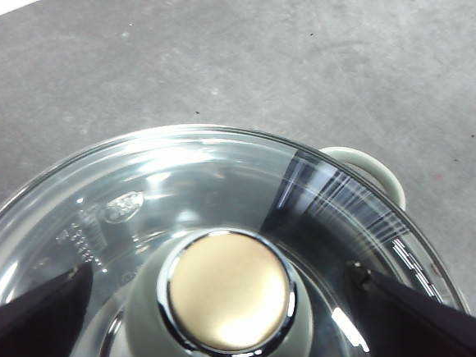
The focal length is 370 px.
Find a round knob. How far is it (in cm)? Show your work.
Location: (228, 289)
Edge pixels: (168, 291), (289, 291)
Size in the image = 289 − 168 = 121 px
True size ≈ 4.1 cm
Distance from the camera = focal length × true size / size in the image = 370 × 4.1 / 121 = 12.5 cm
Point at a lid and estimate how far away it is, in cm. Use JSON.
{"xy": [146, 188], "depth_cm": 22.3}
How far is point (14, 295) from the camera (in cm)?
18.4
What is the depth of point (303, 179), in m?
0.231
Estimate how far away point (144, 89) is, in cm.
44.6
